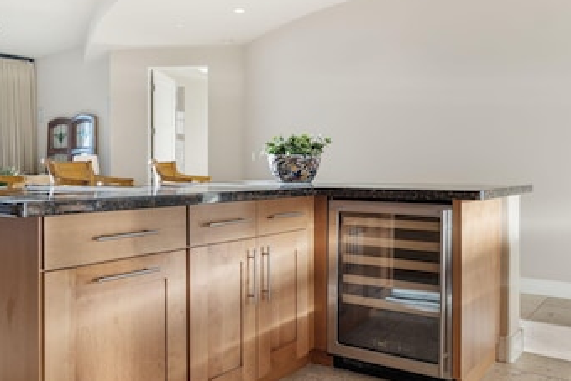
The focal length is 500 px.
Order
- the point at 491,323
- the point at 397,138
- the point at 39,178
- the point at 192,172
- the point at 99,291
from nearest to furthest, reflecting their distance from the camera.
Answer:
1. the point at 99,291
2. the point at 491,323
3. the point at 39,178
4. the point at 397,138
5. the point at 192,172

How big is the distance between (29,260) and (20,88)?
26.4 ft

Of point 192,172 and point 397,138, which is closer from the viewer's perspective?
point 397,138

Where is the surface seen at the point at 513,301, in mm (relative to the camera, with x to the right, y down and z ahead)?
(1203, 582, 2624)

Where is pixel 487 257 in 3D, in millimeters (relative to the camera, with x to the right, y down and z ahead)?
(972, 320, 2379)

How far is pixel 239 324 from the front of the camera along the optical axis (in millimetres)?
2019

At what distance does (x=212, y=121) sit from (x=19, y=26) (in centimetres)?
288

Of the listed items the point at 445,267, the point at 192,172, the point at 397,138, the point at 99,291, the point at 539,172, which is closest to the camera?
the point at 99,291

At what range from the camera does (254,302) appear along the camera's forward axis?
209 centimetres

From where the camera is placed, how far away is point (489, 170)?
430cm

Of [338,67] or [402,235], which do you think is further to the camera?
[338,67]

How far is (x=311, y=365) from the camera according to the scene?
2523mm

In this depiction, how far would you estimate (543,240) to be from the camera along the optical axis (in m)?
4.10

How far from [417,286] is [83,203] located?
147 centimetres

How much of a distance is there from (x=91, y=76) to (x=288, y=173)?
581 centimetres

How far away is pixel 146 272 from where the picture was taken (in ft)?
5.39

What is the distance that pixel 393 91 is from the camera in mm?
4832

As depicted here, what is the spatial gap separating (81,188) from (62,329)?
0.87 metres

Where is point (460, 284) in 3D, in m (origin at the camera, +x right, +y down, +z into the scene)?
(0.74, 0.39, 2.08)

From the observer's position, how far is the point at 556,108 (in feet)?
13.1

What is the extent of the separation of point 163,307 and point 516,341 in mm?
1944

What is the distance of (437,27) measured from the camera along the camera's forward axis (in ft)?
14.8
